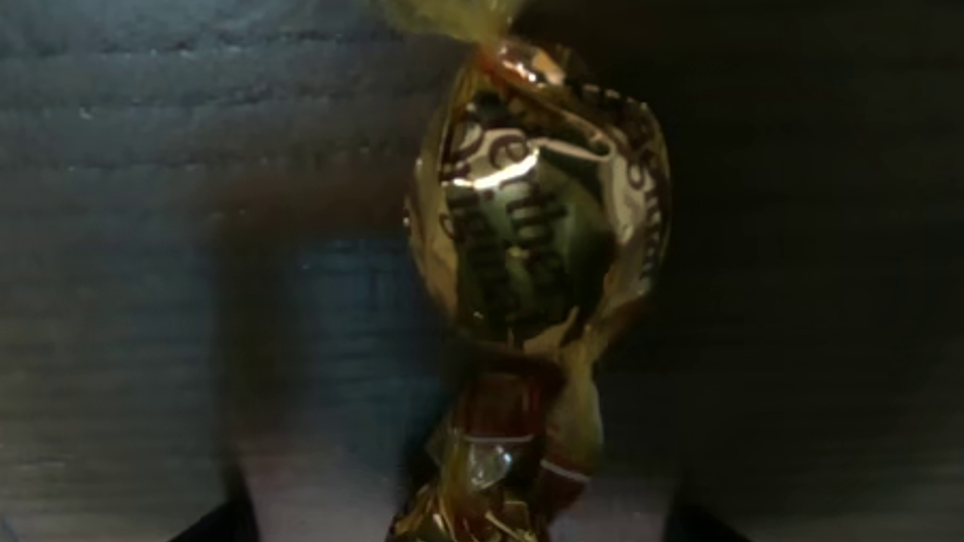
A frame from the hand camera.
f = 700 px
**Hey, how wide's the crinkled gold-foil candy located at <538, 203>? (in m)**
0.022 metres

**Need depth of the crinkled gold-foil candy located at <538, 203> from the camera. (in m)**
0.056 metres

